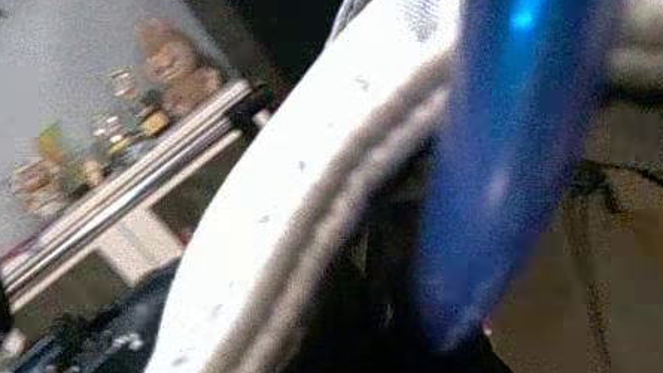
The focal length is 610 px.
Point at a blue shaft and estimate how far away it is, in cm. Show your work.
Pixel: (520, 70)
Opposite edges: (454, 84), (586, 122)
Apparent size = sqrt((586 - 454)^2 + (122 - 84)^2) = 137 px
Physical size ≈ 1.3 cm
Distance from the camera = focal length * physical size / apparent size = 610 * 1.3 / 137 = 5.8 cm
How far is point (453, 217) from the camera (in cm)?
6.4
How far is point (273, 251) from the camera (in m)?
0.058
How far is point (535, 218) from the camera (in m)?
0.060
